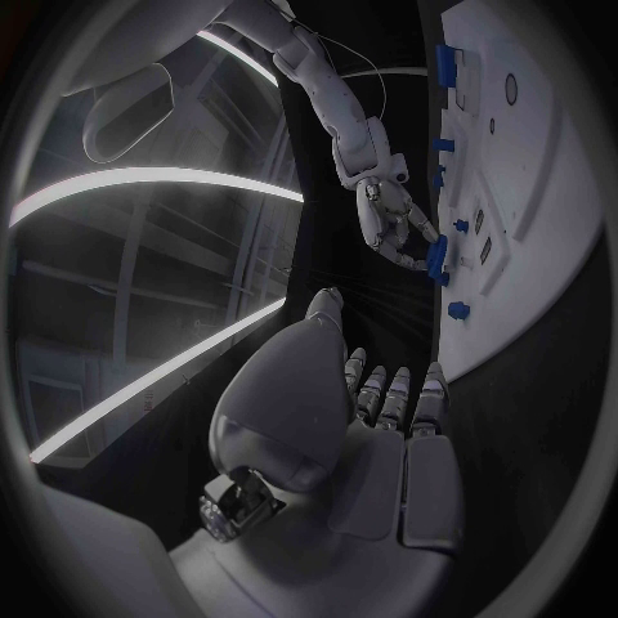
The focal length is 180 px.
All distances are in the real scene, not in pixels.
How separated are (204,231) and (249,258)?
2.362 ft

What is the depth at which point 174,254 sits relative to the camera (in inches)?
63.94

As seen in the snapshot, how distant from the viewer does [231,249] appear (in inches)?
91.26

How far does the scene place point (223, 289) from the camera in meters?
2.26

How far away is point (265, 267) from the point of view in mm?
2726

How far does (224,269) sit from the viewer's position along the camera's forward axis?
7.274 ft

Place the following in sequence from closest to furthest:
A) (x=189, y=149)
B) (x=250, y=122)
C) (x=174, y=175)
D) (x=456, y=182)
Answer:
(x=456, y=182) < (x=174, y=175) < (x=189, y=149) < (x=250, y=122)

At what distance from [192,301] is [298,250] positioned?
4.832 ft

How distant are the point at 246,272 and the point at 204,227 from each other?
0.79 m

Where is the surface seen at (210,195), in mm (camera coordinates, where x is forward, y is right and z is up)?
(1904, -1329, 1205)

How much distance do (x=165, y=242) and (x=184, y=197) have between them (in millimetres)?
513

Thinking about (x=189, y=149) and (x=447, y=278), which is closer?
(x=447, y=278)

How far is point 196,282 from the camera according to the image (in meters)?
1.92

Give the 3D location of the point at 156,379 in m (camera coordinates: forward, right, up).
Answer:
(1.015, -1.209, -0.429)

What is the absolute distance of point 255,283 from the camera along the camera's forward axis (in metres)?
2.62

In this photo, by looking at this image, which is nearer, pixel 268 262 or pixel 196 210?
pixel 196 210

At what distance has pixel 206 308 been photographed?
2103mm

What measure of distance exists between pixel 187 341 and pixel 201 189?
61.81 inches

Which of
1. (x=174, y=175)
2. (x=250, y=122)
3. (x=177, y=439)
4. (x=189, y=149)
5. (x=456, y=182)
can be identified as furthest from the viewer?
(x=250, y=122)

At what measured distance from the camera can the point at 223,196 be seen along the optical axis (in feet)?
6.74

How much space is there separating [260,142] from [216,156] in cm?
83.2

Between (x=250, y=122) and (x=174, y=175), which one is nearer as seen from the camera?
(x=174, y=175)

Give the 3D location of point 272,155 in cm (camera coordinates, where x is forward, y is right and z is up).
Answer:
(246.5, -66.1, 205.6)
